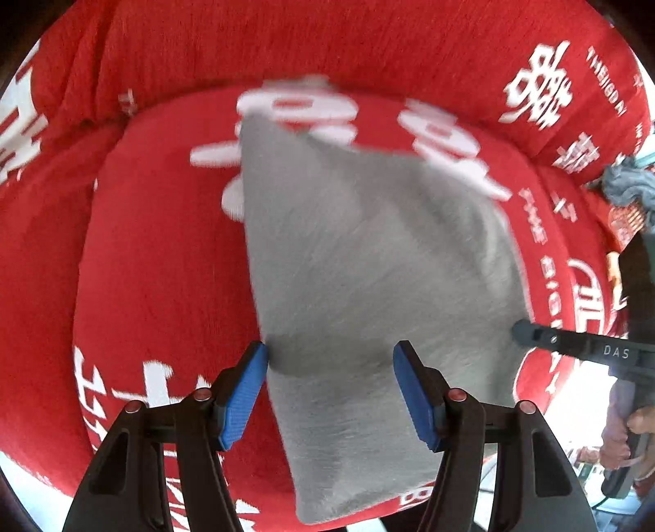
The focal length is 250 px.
(1) Please report the distance between the lens and the point at column 220, row 304.
A: 16.7 cm
B: 11.4 cm
Solution: A
(2) In this image, is the point at column 525, row 338 over 30 cm away from the camera?
A: No
B: Yes
Solution: A
(3) Which object has the greater depth, the point at column 380, row 180 or the point at column 181, row 115?
A: the point at column 380, row 180
B: the point at column 181, row 115
Solution: B
(4) How far off is the point at column 528, row 235 from whoever took this picture?
A: 91.6 cm
B: 28.0 cm
C: 50.7 cm
Solution: B
(5) What's the as-the-crow-flies distance from the point at column 181, row 115 to the point at column 430, row 87?
A: 31.1 cm
B: 64.6 cm
Solution: A
